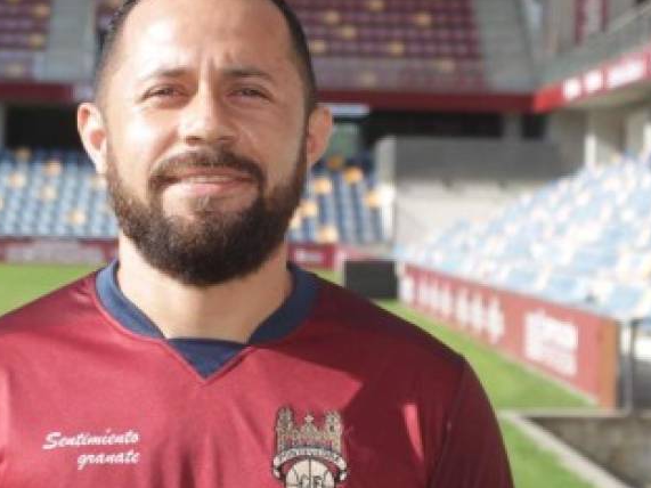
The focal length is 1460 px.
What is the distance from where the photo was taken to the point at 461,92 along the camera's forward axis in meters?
41.8

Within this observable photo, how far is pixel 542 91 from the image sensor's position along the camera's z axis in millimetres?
39397

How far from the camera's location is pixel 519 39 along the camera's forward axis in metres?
46.2

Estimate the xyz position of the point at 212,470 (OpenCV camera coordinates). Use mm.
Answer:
(-162, 324, 2077)

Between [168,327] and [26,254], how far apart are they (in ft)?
123

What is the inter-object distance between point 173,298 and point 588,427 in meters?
10.1

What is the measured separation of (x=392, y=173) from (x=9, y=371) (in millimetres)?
37559

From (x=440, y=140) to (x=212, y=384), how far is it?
123 feet

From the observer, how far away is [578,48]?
36.8 meters

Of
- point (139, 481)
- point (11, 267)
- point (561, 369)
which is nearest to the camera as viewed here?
point (139, 481)

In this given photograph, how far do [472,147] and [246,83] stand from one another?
37695 millimetres

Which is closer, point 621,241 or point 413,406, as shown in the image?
point 413,406

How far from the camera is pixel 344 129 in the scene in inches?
1921

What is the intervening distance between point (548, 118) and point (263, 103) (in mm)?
40464

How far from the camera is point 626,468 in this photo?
1185 cm

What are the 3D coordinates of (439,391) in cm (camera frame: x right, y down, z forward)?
(17, 22, 220)

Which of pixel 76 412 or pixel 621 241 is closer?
pixel 76 412

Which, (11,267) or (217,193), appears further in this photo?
(11,267)

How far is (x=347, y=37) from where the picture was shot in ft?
152

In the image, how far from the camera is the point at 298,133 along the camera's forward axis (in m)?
2.17

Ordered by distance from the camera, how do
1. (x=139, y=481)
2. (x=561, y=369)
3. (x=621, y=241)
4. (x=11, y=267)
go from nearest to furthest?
(x=139, y=481), (x=561, y=369), (x=621, y=241), (x=11, y=267)

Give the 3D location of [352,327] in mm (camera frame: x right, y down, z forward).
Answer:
(42, 129, 2249)

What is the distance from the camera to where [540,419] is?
11890mm
